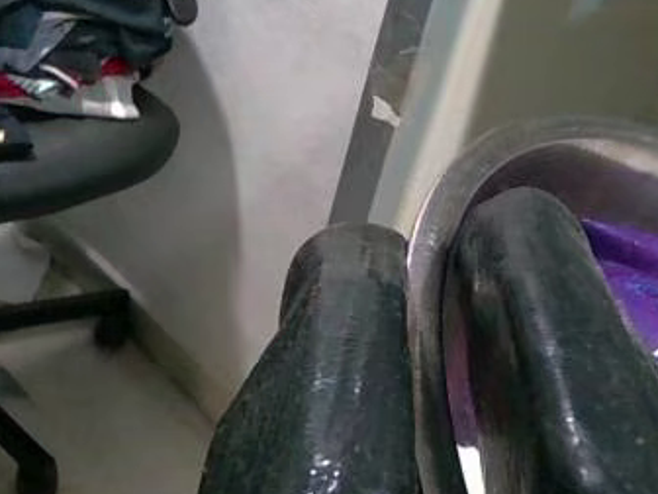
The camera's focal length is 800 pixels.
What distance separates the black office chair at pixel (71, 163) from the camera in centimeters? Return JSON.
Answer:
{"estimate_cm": 87.0}
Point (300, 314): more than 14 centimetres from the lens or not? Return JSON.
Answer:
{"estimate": false}
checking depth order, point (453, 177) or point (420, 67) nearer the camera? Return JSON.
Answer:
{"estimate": "point (453, 177)"}
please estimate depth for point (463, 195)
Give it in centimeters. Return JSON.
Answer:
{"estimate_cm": 11.6}
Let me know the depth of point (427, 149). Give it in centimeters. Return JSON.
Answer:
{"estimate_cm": 31.3}
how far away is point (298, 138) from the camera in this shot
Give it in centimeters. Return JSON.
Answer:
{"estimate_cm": 96.9}
